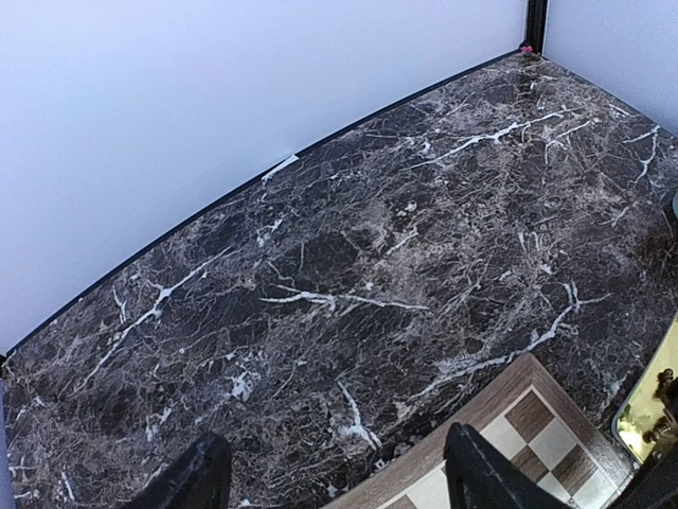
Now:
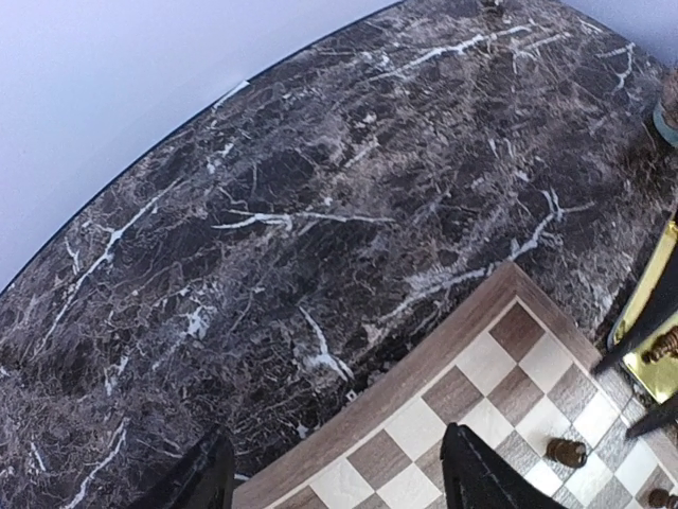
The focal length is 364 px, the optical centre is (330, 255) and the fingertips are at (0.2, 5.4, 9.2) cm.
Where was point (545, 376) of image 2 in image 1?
[550, 456]
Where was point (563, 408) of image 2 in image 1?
[564, 484]
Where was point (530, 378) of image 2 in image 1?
[537, 456]
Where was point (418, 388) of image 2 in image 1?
[439, 462]
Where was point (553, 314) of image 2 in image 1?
[563, 401]
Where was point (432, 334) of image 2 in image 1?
[455, 415]
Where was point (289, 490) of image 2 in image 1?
out of view
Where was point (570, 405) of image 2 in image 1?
[571, 481]
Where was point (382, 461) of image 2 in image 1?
out of view
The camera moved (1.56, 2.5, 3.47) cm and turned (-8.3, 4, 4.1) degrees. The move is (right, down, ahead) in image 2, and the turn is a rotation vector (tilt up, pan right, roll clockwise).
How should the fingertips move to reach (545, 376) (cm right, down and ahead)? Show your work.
Match in image 1: (550, 456)
Lens distortion: too large to triangulate
Estimated depth ≈ 20.2 cm
Right of the camera ≈ 14.1 cm
Down from the camera ≈ 8.0 cm
From the fingertips = (right, down, depth) - fingertips = (14.1, 8.0, 20.2) - (0.2, 5.4, 9.2) = (13.9, 2.6, 11.0) cm
If I closed now, would that point be between the fingertips? no
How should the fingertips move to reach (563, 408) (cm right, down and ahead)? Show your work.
Match in image 1: (564, 484)
Lens distortion: too large to triangulate
Estimated depth ≈ 19.1 cm
Right of the camera ≈ 15.3 cm
Down from the camera ≈ 10.0 cm
From the fingertips = (right, down, depth) - fingertips = (15.3, 10.0, 19.1) - (0.2, 5.4, 9.2) = (15.1, 4.6, 9.9) cm
If I closed now, would that point be between the fingertips? no
